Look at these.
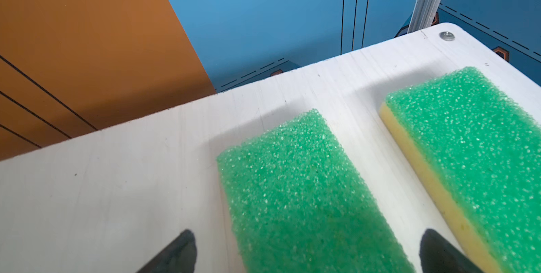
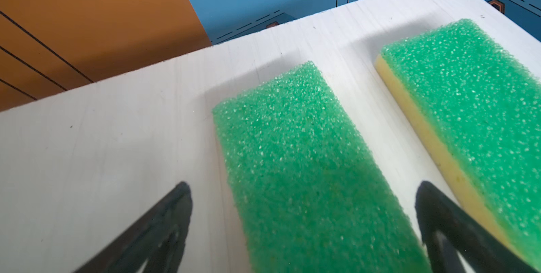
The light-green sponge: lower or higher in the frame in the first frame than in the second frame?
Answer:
lower
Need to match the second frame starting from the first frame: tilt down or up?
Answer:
down
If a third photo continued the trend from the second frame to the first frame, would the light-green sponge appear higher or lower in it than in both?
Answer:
lower
